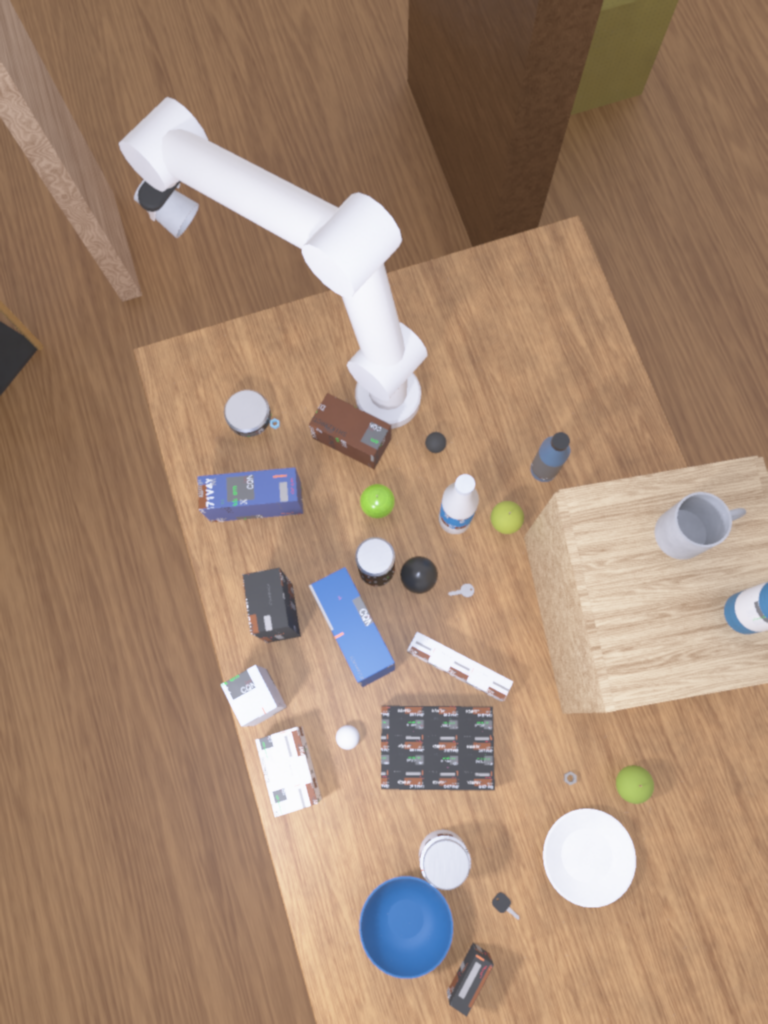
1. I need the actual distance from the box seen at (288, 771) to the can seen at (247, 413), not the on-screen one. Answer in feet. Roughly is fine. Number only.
2
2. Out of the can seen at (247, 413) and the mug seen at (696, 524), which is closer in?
mug
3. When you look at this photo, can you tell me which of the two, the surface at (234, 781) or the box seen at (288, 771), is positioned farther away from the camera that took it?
surface at (234, 781)
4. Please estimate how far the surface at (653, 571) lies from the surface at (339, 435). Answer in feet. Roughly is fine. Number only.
2
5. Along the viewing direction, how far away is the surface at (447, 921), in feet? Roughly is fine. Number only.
4
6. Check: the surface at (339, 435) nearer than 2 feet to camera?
nope
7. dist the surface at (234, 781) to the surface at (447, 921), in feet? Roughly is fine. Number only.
3
